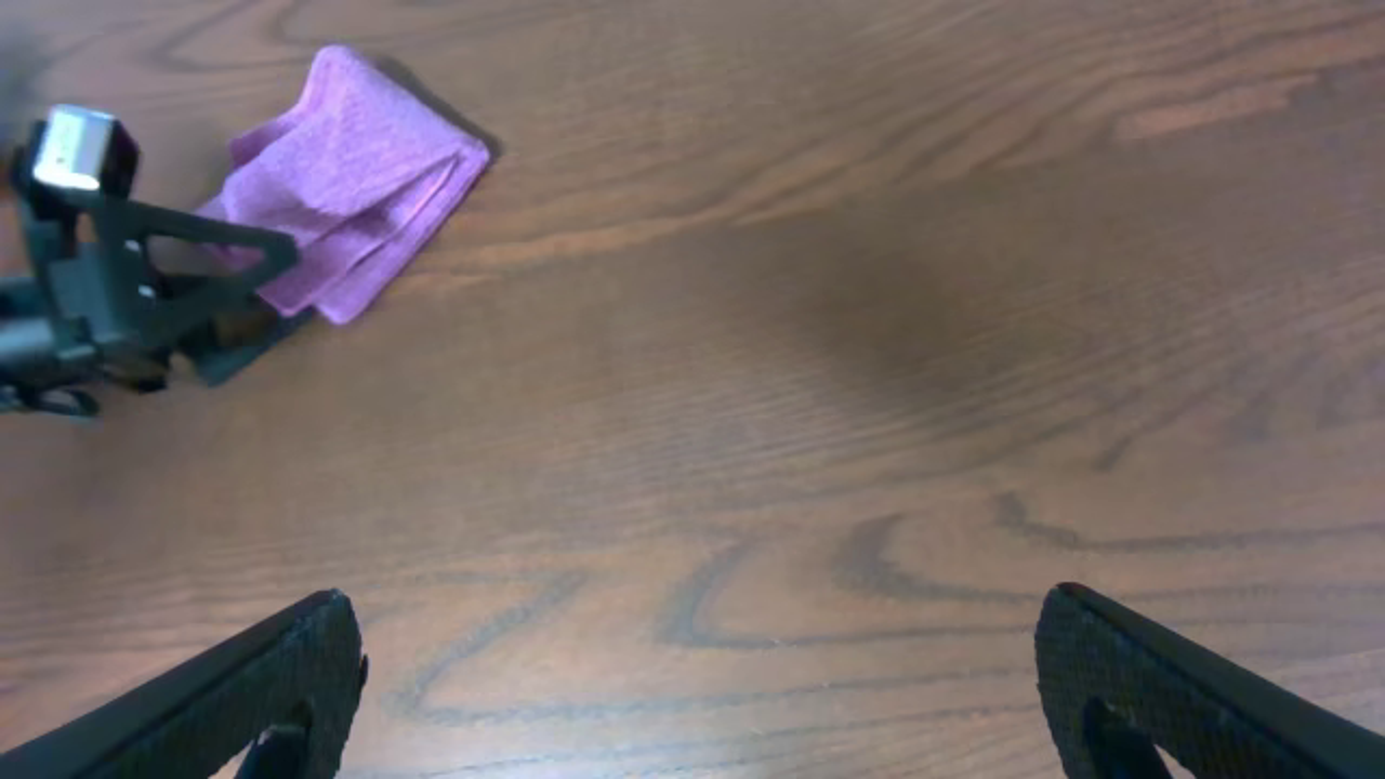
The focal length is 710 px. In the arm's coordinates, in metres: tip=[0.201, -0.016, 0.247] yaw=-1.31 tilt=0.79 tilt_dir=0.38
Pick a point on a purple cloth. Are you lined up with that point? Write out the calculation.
Purple cloth: at (358, 169)
Where the gripper would land, going straight down: (752, 648)
Offset right in the image ≈ -0.221 m
Offset up in the image ≈ 0.260 m
Image right, in the arm's axes = (cos(yaw), sin(yaw)) = (cos(-1.31), sin(-1.31)) = (0.258, -0.966)
Image up, in the arm's axes = (-sin(yaw), cos(yaw)) = (0.966, 0.258)
Move = offset right × image right + offset up × image up = -0.221 × (0.258, -0.966) + 0.260 × (0.966, 0.258) = (0.194, 0.281) m
New position = tip + move = (0.201, -0.016) + (0.194, 0.281) = (0.395, 0.265) m
Distance to move = √(0.194² + 0.281²) = 0.341 m
Lined up (within 0.02 m)? 0.341 ≥ 0.02, so no
